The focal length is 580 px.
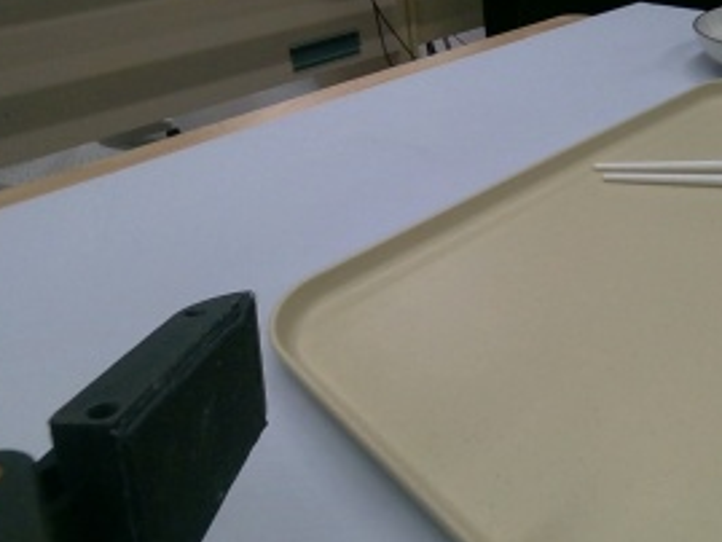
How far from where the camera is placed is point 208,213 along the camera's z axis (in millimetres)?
352

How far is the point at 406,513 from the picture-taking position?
0.558ft

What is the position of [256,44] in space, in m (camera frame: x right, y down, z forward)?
(-0.241, -0.537, 1.437)

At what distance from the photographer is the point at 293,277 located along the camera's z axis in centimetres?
28.2

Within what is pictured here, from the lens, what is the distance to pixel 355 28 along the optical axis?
1.537 m

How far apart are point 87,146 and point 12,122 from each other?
5.42 inches

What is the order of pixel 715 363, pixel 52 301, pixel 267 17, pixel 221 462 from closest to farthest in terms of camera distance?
pixel 221 462 → pixel 715 363 → pixel 52 301 → pixel 267 17

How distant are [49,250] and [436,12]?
151.4cm

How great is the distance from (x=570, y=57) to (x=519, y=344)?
1.258ft

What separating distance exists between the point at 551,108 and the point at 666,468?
0.310 m

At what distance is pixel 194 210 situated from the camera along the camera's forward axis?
35.7 centimetres

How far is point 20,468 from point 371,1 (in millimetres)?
1626

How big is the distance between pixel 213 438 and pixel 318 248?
0.219m

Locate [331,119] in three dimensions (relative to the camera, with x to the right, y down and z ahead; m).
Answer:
(-0.021, -0.115, 0.452)

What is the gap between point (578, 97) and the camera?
0.421 m

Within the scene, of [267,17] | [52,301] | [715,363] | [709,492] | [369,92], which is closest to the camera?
[709,492]

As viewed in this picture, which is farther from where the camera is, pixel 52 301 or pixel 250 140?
pixel 250 140

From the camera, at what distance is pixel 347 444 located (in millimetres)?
195

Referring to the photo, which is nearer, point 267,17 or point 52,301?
point 52,301

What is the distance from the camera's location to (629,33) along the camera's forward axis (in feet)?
1.785

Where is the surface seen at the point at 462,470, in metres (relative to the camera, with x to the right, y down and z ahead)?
(0.032, 0.062, 0.176)

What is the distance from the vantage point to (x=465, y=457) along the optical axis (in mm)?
180

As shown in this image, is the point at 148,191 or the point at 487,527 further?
the point at 148,191
